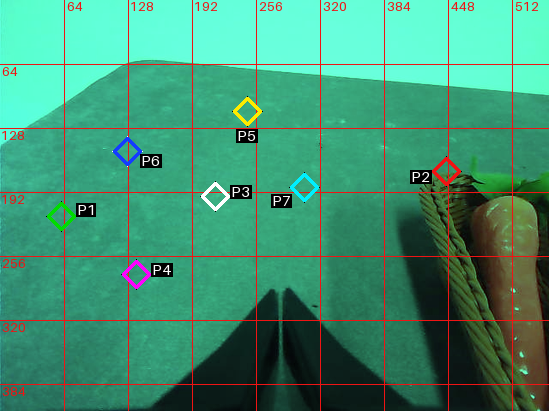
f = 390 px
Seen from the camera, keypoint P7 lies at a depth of 39.8 cm.
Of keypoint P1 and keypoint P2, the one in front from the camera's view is keypoint P1.
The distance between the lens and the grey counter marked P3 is 37.3 cm.
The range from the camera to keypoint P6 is 43.1 cm.
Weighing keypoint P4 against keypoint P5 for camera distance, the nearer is keypoint P4.
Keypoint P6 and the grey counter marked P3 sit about 13.1 cm from each other.
